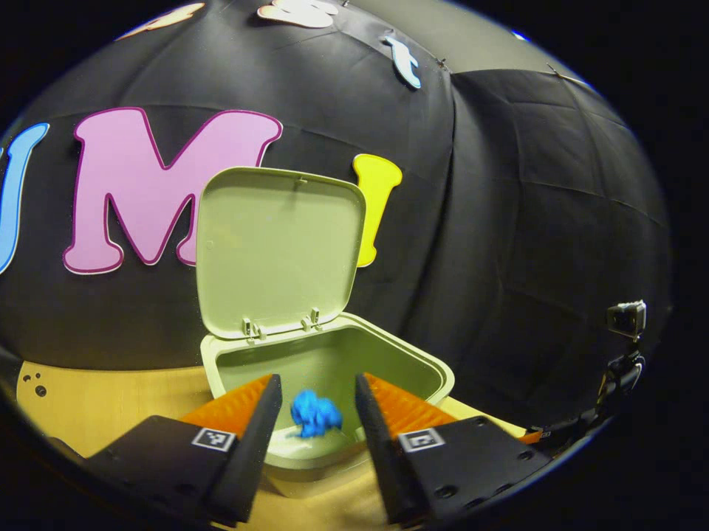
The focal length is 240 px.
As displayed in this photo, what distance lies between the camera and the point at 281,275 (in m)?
0.240

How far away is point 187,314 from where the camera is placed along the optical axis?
33.7cm

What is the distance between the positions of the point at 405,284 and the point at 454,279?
0.630 ft

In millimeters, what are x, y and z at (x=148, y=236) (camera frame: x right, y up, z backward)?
(-299, 53, -248)

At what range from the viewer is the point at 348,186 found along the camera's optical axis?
0.260 meters

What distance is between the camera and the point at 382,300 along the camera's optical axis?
676mm

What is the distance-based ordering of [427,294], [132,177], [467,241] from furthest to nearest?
[427,294]
[467,241]
[132,177]

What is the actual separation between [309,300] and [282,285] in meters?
0.045

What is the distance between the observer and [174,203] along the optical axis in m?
0.262

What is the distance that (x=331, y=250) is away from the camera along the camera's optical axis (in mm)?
274

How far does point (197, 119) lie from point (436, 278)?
0.832 meters

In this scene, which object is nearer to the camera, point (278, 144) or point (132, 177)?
point (132, 177)

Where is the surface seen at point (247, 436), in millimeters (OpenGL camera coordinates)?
(-37, -74, -60)

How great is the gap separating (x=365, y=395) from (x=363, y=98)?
0.610 m

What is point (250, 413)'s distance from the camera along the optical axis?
3.13 inches

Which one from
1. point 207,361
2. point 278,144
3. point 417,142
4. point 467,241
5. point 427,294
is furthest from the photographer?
point 427,294

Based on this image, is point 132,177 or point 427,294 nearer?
point 132,177

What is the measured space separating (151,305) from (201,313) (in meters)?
0.214

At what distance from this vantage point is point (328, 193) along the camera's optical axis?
0.247m

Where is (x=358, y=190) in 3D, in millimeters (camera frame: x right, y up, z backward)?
(7, 102, -273)

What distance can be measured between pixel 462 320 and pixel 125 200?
957 millimetres

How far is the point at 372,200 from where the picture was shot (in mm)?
529

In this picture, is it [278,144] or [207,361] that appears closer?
[207,361]
